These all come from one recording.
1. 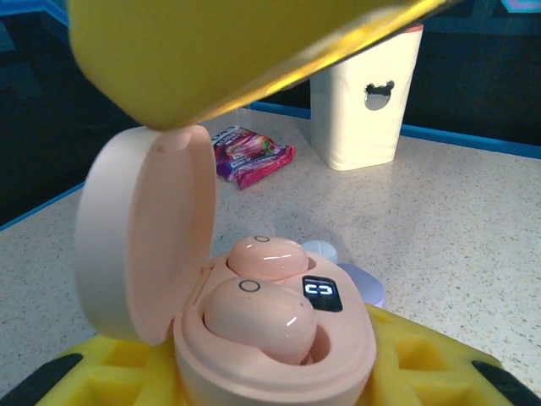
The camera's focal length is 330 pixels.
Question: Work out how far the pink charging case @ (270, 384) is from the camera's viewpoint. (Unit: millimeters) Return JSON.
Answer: {"answer_mm": 49}

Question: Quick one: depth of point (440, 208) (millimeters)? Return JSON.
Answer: {"answer_mm": 438}

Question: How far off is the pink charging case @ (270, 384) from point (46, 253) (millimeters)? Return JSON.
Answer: {"answer_mm": 462}

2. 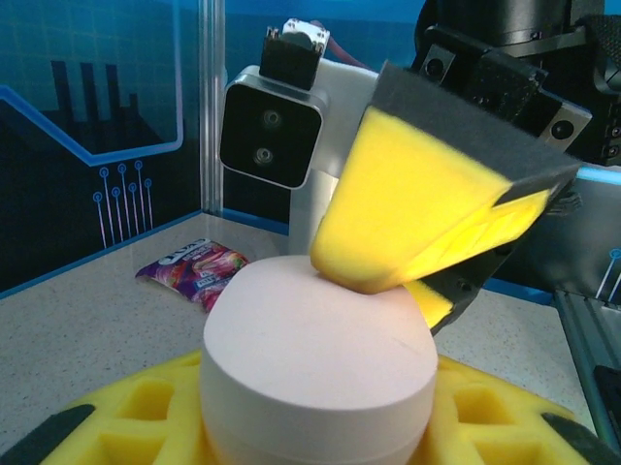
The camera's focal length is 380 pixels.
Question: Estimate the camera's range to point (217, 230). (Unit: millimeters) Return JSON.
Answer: {"answer_mm": 766}

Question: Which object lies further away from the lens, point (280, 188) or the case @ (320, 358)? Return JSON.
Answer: {"answer": "point (280, 188)"}

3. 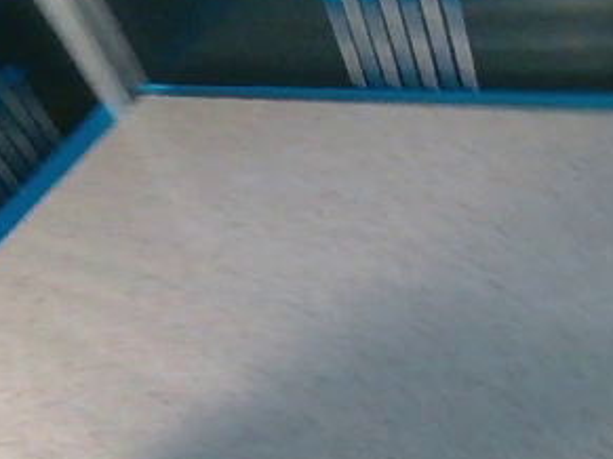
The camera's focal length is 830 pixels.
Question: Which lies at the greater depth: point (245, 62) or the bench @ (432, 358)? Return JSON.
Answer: {"answer": "point (245, 62)"}

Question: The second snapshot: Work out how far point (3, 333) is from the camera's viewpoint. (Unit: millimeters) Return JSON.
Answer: {"answer_mm": 434}

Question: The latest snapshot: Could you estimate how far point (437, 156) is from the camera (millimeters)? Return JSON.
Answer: {"answer_mm": 645}

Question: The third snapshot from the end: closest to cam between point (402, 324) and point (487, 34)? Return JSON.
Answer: {"answer": "point (402, 324)"}

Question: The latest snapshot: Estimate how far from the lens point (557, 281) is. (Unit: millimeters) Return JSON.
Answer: {"answer_mm": 511}

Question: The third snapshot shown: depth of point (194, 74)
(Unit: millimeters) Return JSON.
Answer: {"answer_mm": 905}

